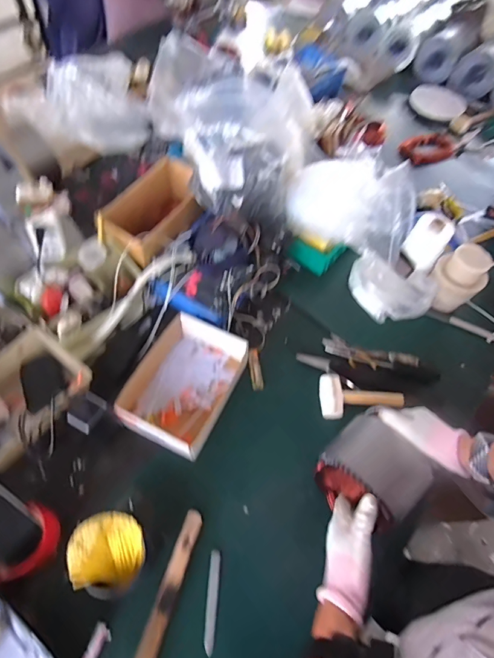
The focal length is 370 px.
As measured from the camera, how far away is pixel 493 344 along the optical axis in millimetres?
879

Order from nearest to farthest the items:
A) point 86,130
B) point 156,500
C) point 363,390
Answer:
point 156,500, point 363,390, point 86,130

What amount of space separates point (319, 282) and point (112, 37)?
1.747 meters

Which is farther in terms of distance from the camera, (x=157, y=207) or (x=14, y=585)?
(x=157, y=207)

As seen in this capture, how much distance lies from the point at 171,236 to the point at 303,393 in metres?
0.467

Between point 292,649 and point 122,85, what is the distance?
1.445 metres

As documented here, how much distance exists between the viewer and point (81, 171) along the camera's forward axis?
1.113 metres

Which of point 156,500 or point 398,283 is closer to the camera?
point 156,500

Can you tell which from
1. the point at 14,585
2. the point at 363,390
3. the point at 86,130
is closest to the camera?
the point at 14,585

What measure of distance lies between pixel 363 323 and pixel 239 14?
1653 millimetres

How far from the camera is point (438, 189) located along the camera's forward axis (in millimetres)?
1120

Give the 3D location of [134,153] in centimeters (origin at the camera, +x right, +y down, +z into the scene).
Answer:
(-35.3, -55.3, 116.3)

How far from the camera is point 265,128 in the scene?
2.810ft

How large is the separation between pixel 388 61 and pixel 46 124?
1324 mm

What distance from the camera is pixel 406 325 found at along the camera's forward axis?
897 millimetres

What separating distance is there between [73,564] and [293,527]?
0.375m

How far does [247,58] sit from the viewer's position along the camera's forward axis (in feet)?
6.226

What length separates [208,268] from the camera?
0.796 m

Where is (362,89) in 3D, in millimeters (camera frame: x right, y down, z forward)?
(454, -947, 1457)

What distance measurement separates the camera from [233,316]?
792 mm

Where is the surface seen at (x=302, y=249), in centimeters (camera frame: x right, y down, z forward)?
(14.1, -20.2, 93.1)

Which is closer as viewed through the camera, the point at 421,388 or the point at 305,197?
the point at 421,388

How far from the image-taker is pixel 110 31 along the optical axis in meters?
1.763
